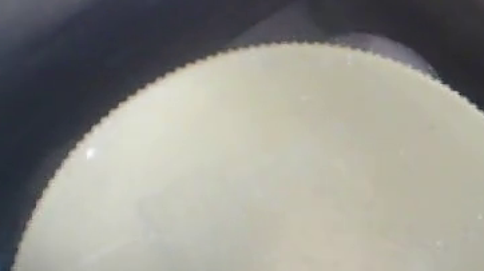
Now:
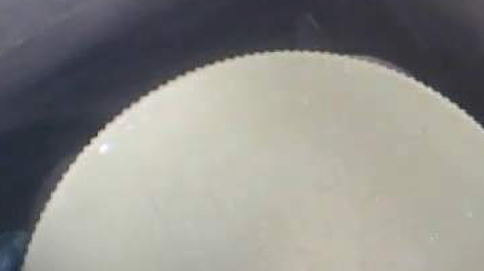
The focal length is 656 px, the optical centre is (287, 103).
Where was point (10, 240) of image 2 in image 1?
on the gripper
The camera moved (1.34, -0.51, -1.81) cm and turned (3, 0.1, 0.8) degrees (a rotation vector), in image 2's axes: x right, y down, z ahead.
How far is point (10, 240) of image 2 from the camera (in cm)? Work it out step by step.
In image 1: it moves with the camera, so can't triangulate
Depth by eye ≈ 11.0 cm
